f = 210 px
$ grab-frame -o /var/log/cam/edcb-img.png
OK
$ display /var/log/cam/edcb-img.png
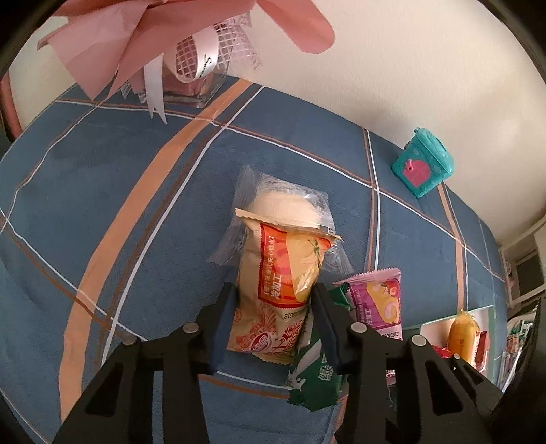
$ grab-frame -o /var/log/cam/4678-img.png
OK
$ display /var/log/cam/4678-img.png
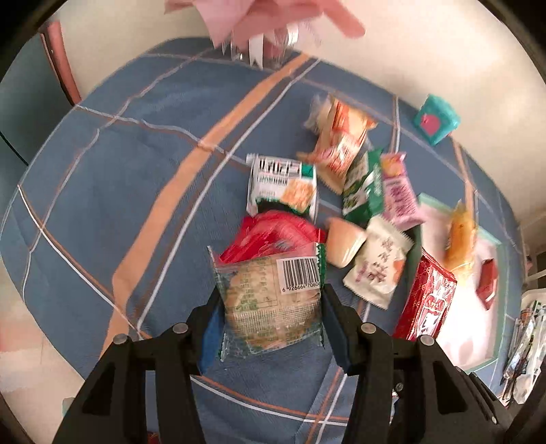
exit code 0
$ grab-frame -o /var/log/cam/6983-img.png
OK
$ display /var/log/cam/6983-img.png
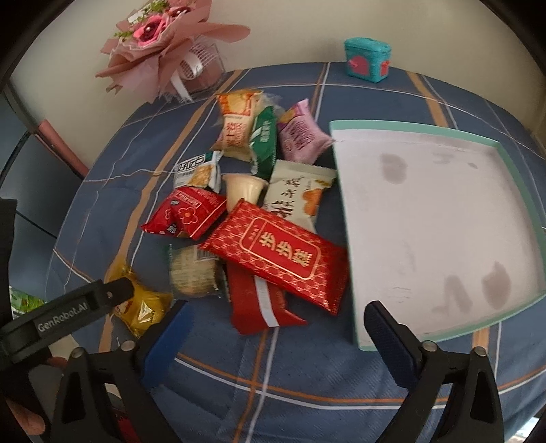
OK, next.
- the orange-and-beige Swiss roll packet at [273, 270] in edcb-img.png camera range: 97mm
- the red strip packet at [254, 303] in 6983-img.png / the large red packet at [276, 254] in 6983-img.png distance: 40mm
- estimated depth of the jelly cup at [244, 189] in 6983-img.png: 193mm
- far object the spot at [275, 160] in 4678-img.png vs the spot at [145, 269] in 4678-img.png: the spot at [275, 160] in 4678-img.png
